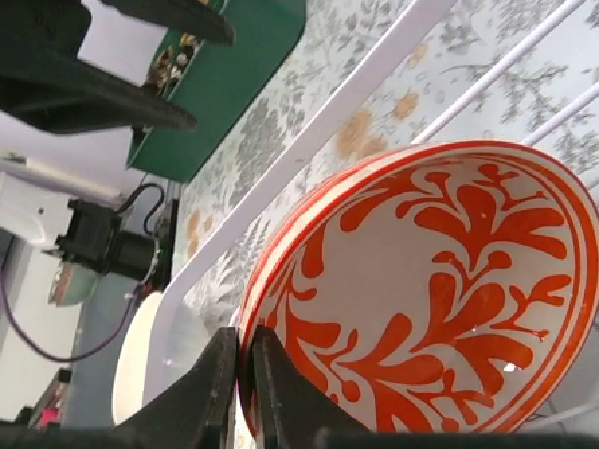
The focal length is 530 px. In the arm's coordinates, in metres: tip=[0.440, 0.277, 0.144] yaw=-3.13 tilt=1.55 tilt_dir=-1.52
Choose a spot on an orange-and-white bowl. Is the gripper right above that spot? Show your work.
Orange-and-white bowl: pixel (429, 288)
Where the gripper would land: (431, 396)
Offset right in the image ≈ 0.018 m
Offset up in the image ≈ 0.030 m
Image right, in the arm's axes = (cos(yaw), sin(yaw)) = (cos(-3.13), sin(-3.13)) = (-1.000, -0.012)
Image up, in the arm's axes = (-sin(yaw), cos(yaw)) = (0.012, -1.000)
Move = offset right · image right + offset up · image up = 0.018 · (-1.000, -0.012) + 0.030 · (0.012, -1.000) = (-0.018, -0.030) m
New position = tip + move = (0.440, 0.277) + (-0.018, -0.030) = (0.422, 0.247) m
Distance to move = √((-0.018)² + (-0.030)²) = 0.035 m
Lined up (within 0.02 m)? 0.035 ≥ 0.02, so no
